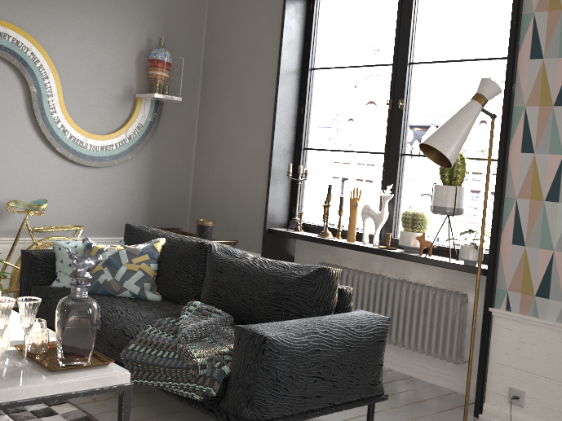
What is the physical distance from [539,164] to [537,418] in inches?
51.1

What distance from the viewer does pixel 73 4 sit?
5033mm

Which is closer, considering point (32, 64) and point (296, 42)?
point (32, 64)

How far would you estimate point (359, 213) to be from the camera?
146ft

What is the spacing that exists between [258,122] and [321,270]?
211 centimetres

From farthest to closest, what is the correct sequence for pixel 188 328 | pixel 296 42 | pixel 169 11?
pixel 169 11 → pixel 296 42 → pixel 188 328

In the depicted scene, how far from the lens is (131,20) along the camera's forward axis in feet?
17.7

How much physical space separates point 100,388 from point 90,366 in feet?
0.32

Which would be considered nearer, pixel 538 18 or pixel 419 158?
pixel 538 18

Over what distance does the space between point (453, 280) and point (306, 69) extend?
1.87 metres

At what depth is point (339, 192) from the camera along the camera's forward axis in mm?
45745

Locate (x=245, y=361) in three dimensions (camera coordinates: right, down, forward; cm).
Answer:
(-14, 61, 294)

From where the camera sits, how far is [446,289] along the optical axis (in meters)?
4.54

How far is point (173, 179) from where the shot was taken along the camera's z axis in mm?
5812

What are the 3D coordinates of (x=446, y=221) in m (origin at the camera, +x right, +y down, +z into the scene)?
(9.00, 0.60, 40.25)

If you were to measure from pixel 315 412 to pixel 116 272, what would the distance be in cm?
156

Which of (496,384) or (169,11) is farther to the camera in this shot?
(169,11)

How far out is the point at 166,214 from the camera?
5.81 meters

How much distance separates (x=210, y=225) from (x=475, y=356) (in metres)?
2.01

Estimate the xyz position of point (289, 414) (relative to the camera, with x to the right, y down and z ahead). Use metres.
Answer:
(0.03, 0.85, 3.07)

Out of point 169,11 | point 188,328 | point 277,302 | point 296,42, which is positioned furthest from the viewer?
point 169,11

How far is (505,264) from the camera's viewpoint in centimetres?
395

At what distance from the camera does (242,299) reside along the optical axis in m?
3.69
